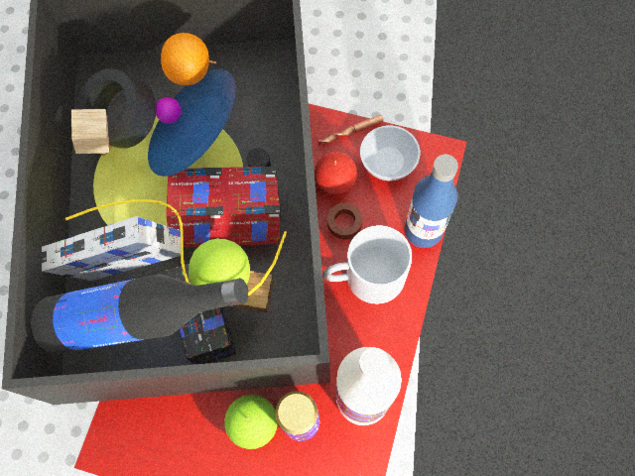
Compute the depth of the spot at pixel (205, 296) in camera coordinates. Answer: Roughly 31.8 inches
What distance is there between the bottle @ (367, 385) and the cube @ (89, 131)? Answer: Roughly 20.8 inches
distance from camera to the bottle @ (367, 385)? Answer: Roughly 30.6 inches
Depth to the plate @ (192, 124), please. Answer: Roughly 41.9 inches
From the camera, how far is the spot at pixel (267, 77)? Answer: Roughly 46.8 inches
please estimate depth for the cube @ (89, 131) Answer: Roughly 38.7 inches
